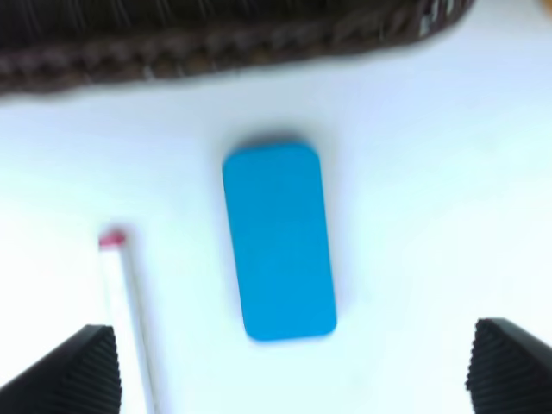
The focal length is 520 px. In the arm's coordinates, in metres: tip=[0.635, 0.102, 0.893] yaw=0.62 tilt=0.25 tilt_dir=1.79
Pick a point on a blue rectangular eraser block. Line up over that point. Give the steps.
Blue rectangular eraser block: at (278, 244)
Going straight down, the gripper lands at: (258, 221)
Error right in the image ≈ 0.010 m
Error up in the image ≈ -0.012 m
Image right, in the arm's axes = (cos(yaw), sin(yaw)) = (cos(0.62), sin(0.62)) = (0.814, 0.581)
Image up, in the arm's axes = (-sin(yaw), cos(yaw)) = (-0.581, 0.814)
Move = error right × image right + error up × image up = 0.010 × (0.814, 0.581) + (-0.012) × (-0.581, 0.814) = (0.015, -0.004) m
New position = tip + move = (0.635, 0.102) + (0.015, -0.004) = (0.650, 0.098) m
Distance to move = √(0.015² + (-0.004)²) = 0.016 m
Lined up before moving (within 0.02 m)? 0.016 < 0.02, so yes
